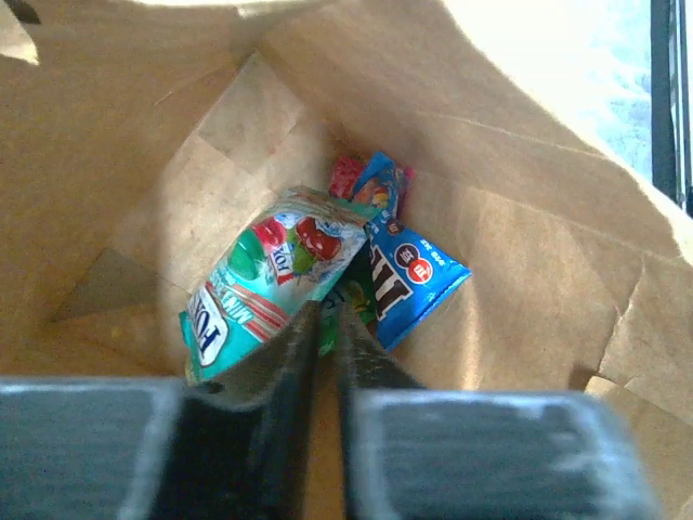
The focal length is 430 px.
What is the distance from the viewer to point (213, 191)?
33.3cm

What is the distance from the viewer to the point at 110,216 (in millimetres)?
295

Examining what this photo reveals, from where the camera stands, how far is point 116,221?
310 mm

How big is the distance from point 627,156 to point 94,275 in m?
0.391

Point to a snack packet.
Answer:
(328,332)

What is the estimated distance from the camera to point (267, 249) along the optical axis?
0.902 feet

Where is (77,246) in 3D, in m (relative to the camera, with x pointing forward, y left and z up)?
(0.281, 0.179, 0.011)

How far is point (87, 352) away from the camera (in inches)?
12.03

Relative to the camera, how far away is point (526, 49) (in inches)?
13.08

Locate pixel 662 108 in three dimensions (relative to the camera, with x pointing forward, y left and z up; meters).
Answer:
(0.283, -0.214, 0.104)

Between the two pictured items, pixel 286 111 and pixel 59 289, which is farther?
pixel 286 111

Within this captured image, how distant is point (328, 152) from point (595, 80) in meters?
0.205

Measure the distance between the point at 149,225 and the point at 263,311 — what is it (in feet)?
0.435

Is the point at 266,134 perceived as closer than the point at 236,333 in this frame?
No

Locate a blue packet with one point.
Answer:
(417, 276)

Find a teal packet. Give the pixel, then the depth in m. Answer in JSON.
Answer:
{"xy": [260, 282], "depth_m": 0.267}

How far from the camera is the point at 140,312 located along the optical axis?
13.37 inches

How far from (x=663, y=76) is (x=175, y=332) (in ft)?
1.341

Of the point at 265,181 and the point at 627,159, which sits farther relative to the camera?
the point at 265,181

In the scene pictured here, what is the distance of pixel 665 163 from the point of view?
27.4 centimetres
